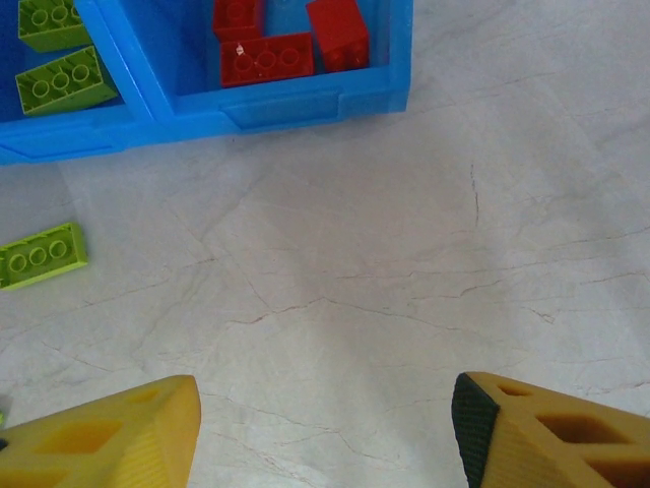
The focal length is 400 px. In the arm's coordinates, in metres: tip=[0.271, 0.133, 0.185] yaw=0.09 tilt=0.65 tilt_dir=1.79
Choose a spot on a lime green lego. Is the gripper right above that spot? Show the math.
Lime green lego: pixel (51, 253)
Where the gripper would land: (351, 346)
Gap right in the picture: about -0.213 m
Gap up in the picture: about 0.066 m
Picture right, in the arm's axes = (cos(yaw), sin(yaw)) = (cos(0.09), sin(0.09)) = (0.996, 0.090)
Picture up, in the arm's axes = (-sin(yaw), cos(yaw)) = (-0.090, 0.996)
Move = gap right * picture right + gap up * picture up = -0.213 * (0.996, 0.090) + 0.066 * (-0.090, 0.996) = (-0.218, 0.047) m
Target = tip + move = (0.271, 0.133) + (-0.218, 0.047) = (0.053, 0.180) m
Length of the move = sqrt((-0.218)^2 + 0.047^2) = 0.223 m
Lined up (within 0.02 m)? 0.223 >= 0.02, so no
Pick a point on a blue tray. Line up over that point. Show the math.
Blue tray: pixel (156, 45)
Where the gripper would land: (351, 346)
Gap right in the picture: about -0.106 m
Gap up in the picture: about 0.175 m
Picture right, in the arm's axes = (cos(yaw), sin(yaw)) = (cos(0.09), sin(0.09)) = (0.996, 0.090)
Picture up, in the arm's axes = (-sin(yaw), cos(yaw)) = (-0.090, 0.996)
Move = gap right * picture right + gap up * picture up = -0.106 * (0.996, 0.090) + 0.175 * (-0.090, 0.996) = (-0.121, 0.165) m
Target = tip + move = (0.271, 0.133) + (-0.121, 0.165) = (0.150, 0.298) m
Length of the move = sqrt((-0.121)^2 + 0.165^2) = 0.205 m
Already lined up (within 0.02 m)? 0.205 >= 0.02, so no
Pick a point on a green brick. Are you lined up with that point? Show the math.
Green brick: pixel (75, 81)
Where the gripper would land: (351, 346)
Gap right in the picture: about -0.199 m
Gap up in the picture: about 0.193 m
Picture right, in the arm's axes = (cos(yaw), sin(yaw)) = (cos(0.09), sin(0.09)) = (0.996, 0.090)
Picture up, in the arm's axes = (-sin(yaw), cos(yaw)) = (-0.090, 0.996)
Move = gap right * picture right + gap up * picture up = -0.199 * (0.996, 0.090) + 0.193 * (-0.090, 0.996) = (-0.216, 0.174) m
Target = tip + move = (0.271, 0.133) + (-0.216, 0.174) = (0.055, 0.307) m
Length of the move = sqrt((-0.216)^2 + 0.174^2) = 0.277 m
Lined up (within 0.02 m)? 0.277 >= 0.02, so no
